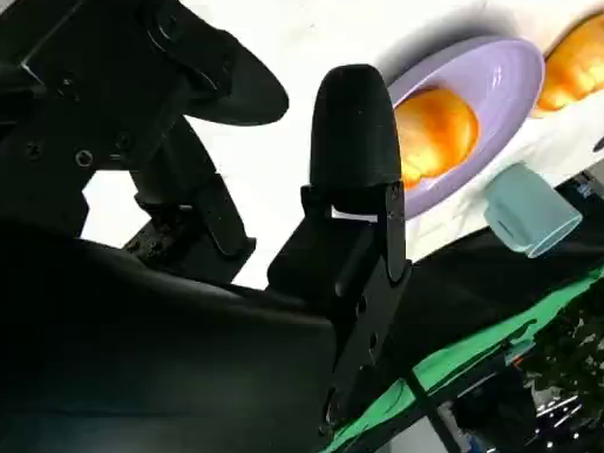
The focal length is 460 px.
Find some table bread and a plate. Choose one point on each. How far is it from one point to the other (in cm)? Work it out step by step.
Table bread: pixel (590, 58), depth ≈ 36.8 cm
Plate: pixel (511, 75), depth ≈ 35.6 cm
Difference across the image ≈ 7.1 cm
Depth difference = 36.8 − 35.6 = 1.2 cm
Straight-line distance = √(difference across the image² + depth difference²) = √(7.1² + 1.2²) = 7.2 cm
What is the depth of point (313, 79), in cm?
25.9
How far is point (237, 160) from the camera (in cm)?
27.8
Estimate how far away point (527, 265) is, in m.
1.061
